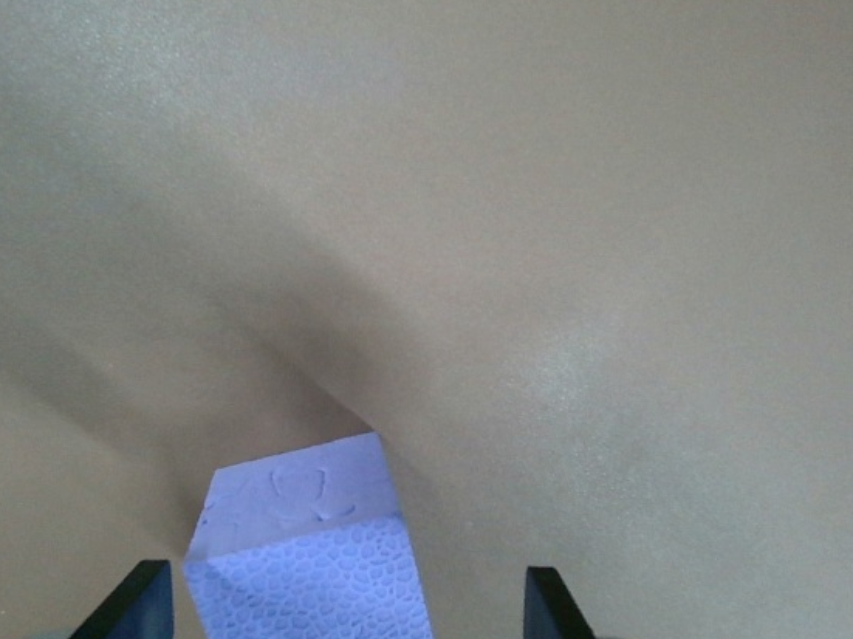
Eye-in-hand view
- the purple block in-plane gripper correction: Left 1.2 cm / up 0.9 cm
